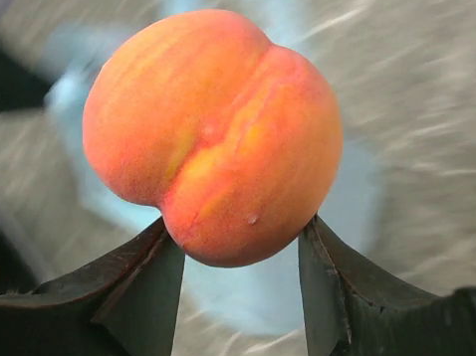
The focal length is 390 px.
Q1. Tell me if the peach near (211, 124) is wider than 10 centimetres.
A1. Nope

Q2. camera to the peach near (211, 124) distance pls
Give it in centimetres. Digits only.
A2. 10.0

